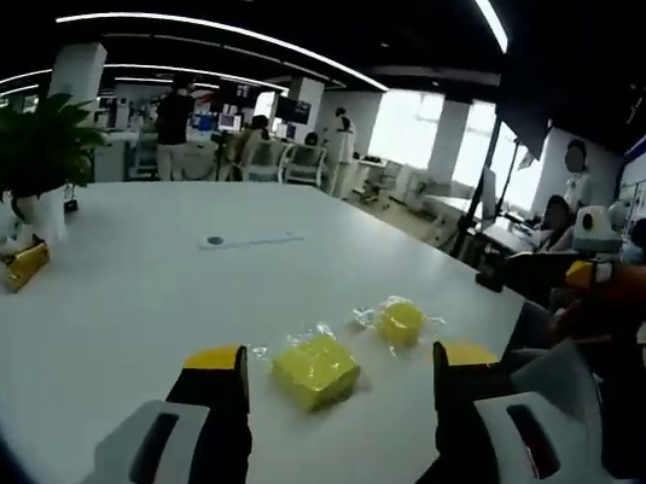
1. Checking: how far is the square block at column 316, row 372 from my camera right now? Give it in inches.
10.5 inches
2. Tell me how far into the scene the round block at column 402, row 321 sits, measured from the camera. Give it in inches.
15.3 inches
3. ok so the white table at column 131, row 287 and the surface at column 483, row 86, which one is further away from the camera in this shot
The surface at column 483, row 86
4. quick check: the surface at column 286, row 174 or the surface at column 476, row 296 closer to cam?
The surface at column 476, row 296
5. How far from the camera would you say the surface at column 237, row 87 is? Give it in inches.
113.7 inches
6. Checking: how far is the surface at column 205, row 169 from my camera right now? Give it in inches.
117.6 inches
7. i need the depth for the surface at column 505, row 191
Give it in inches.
62.3 inches
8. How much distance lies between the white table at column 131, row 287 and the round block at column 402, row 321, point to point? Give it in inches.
18.4 inches
